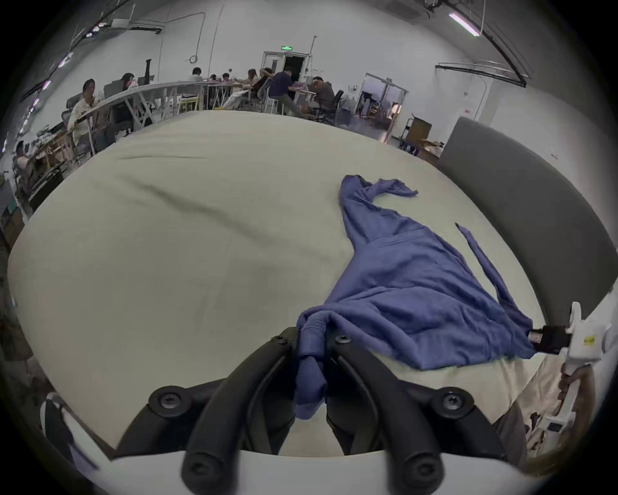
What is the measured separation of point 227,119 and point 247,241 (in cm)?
87.5

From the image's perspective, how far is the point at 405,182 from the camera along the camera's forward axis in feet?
1.828

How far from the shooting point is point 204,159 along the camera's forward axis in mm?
361

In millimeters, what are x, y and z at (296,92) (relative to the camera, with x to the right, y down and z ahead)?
(-272, -3343, 2996)

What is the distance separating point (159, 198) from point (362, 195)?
393 millimetres

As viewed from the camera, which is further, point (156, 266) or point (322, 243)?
point (322, 243)

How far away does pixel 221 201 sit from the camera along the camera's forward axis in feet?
0.882

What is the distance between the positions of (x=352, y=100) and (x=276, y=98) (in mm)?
3218

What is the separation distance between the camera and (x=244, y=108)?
3.460 meters

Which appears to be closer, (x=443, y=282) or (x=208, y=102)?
(x=443, y=282)

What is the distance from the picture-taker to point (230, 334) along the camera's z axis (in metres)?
0.150

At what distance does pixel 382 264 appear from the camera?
231 millimetres

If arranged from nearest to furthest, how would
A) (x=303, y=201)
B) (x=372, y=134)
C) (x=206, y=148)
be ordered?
1. (x=303, y=201)
2. (x=206, y=148)
3. (x=372, y=134)

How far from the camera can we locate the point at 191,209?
0.796 feet

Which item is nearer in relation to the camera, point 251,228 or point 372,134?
point 251,228

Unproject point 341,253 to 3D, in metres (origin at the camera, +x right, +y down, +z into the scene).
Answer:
(0.045, 0.008, 0.251)

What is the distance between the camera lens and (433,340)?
13.3 cm

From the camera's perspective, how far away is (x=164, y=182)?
273 mm

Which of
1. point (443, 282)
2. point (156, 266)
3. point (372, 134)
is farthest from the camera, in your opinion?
point (372, 134)

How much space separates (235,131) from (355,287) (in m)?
0.685

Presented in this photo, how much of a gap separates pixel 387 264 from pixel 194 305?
0.782 ft

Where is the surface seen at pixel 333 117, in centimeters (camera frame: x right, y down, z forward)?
(57.6, -313.5, 366.4)

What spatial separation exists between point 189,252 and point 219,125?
717mm
